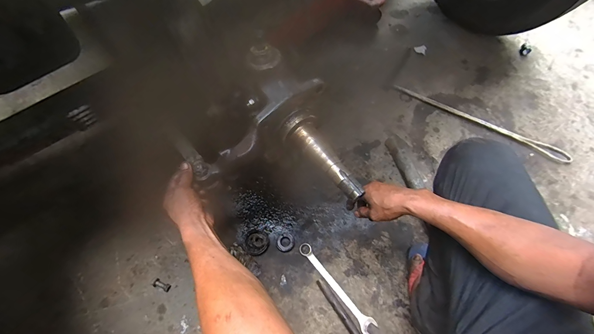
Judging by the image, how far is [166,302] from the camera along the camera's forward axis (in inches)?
27.41

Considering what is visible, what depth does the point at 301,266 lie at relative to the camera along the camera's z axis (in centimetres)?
75.3

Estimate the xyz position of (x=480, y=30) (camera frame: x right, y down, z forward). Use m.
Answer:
(0.800, -0.593, 1.178)

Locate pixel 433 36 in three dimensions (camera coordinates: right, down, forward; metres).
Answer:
(0.601, -0.575, 1.194)

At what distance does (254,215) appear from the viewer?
81.7cm

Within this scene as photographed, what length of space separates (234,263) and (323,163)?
0.186 metres

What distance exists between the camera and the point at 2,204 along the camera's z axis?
2.336 feet

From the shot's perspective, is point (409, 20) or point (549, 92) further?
point (409, 20)

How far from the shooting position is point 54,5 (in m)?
0.372

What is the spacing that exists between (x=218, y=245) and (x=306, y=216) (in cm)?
44.8

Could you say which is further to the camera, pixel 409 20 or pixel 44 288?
pixel 409 20

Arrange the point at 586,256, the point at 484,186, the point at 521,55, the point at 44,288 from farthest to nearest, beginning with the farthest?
the point at 521,55
the point at 44,288
the point at 484,186
the point at 586,256

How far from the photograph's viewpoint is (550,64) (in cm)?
111.6

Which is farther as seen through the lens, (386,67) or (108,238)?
(386,67)

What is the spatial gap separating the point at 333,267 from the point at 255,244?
0.225 meters

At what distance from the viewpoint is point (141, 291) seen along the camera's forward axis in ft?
2.309

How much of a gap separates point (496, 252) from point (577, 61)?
126.9cm

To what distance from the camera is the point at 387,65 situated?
3.566 feet

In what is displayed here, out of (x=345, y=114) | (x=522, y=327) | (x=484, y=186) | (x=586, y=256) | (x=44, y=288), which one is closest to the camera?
(x=586, y=256)

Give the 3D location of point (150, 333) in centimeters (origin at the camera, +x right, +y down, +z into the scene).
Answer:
(-35.9, 40.8, 66.4)

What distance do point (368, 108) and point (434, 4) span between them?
0.700 m

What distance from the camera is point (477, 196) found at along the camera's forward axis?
1.471 ft

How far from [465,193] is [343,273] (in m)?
0.408
